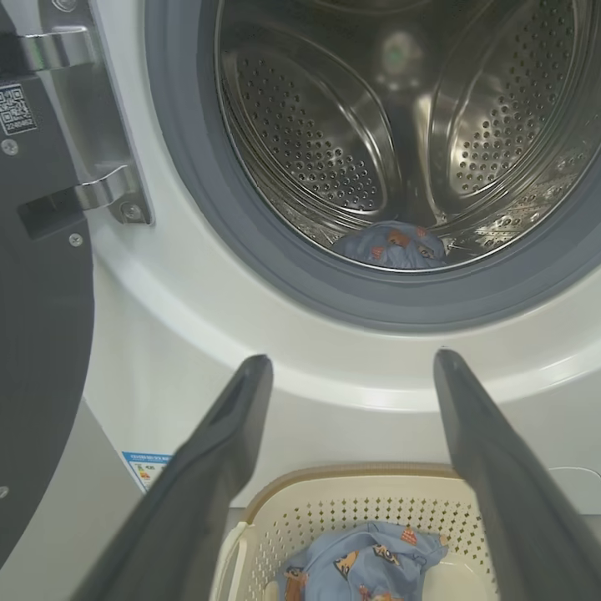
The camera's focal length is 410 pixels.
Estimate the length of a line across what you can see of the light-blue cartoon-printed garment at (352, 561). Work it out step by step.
Actual size ≈ 15.5 cm
Edge pixels: (287, 561), (438, 561)
Size in the image = 438 − 287 = 151 px
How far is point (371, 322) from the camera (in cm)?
32.0
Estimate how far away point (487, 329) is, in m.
0.328
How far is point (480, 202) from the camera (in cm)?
55.0
